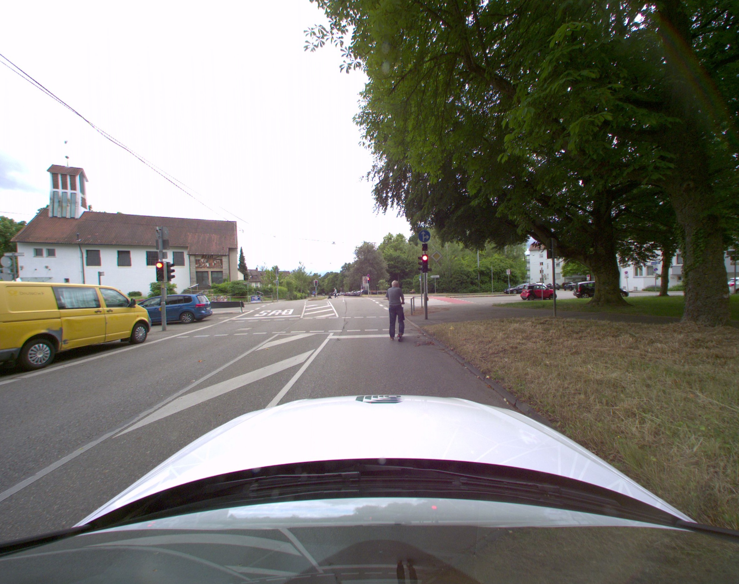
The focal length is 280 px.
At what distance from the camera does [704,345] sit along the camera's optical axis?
4.54 metres

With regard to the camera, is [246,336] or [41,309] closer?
[41,309]

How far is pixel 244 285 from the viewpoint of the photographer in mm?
37602

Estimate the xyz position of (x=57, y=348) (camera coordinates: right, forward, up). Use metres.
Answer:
(-7.50, 6.54, -1.35)

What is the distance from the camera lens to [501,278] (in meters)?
44.8

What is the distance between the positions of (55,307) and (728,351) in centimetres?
1306

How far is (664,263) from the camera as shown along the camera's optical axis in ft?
111

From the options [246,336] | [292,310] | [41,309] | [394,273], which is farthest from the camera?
[394,273]

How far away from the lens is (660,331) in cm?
570

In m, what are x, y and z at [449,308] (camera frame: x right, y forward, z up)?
(5.24, 19.33, -1.22)

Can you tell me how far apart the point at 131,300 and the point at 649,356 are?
42.4 feet

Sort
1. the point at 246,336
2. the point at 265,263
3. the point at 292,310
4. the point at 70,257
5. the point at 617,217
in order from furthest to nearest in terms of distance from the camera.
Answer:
1. the point at 265,263
2. the point at 70,257
3. the point at 292,310
4. the point at 617,217
5. the point at 246,336

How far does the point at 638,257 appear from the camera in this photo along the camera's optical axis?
55.4ft

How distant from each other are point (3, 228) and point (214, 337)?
3125 inches

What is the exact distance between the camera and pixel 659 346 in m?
4.69

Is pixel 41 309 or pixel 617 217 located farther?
pixel 617 217

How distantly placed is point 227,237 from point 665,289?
63076 millimetres

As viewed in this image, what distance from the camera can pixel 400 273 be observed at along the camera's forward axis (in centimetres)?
7351

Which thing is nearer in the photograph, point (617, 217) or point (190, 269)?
point (617, 217)

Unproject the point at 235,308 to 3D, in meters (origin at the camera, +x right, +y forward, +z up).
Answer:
(-12.12, 24.16, -1.61)

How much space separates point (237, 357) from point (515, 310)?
520 inches

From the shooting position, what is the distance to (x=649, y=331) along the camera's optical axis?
577cm

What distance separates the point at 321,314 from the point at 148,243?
129ft
